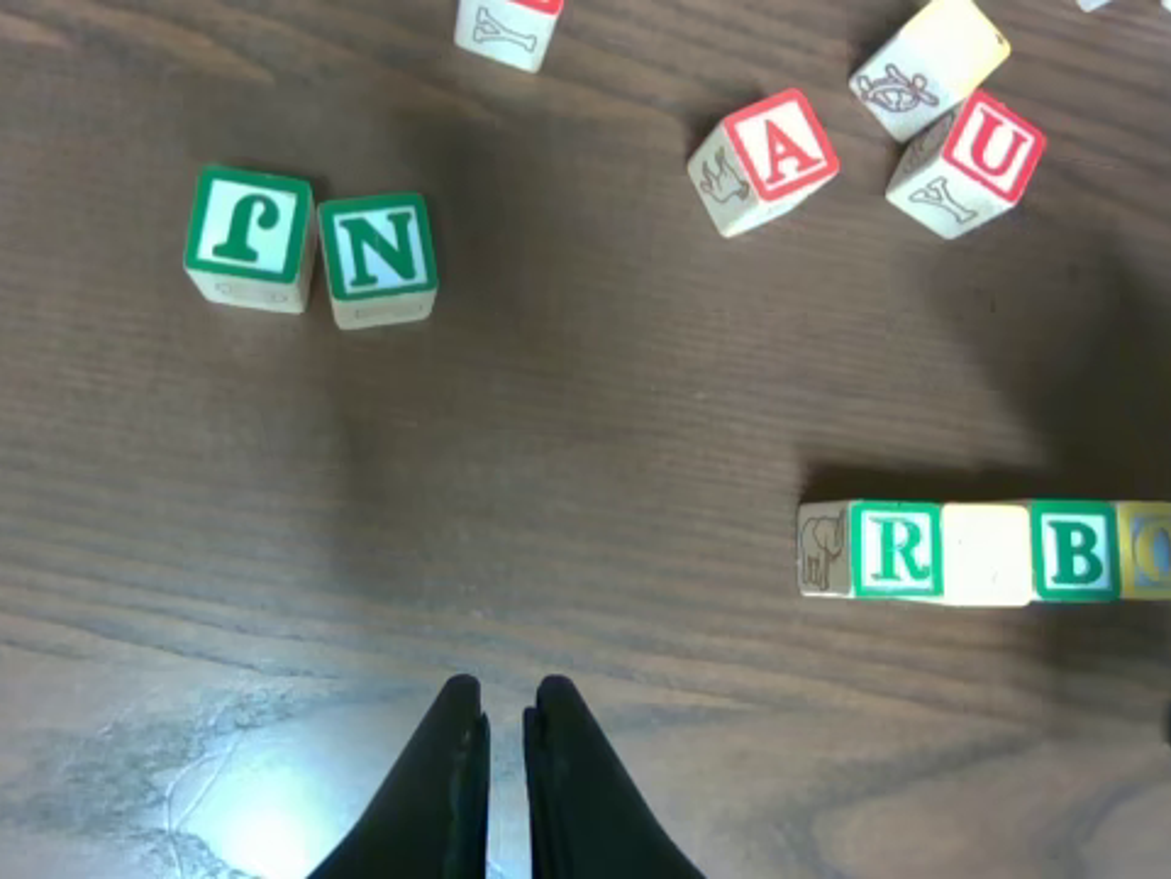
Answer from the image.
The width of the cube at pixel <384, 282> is 1.1 inches.
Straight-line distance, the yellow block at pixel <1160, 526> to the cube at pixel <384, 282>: 9.7 inches.
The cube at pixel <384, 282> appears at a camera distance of 8.5 inches.
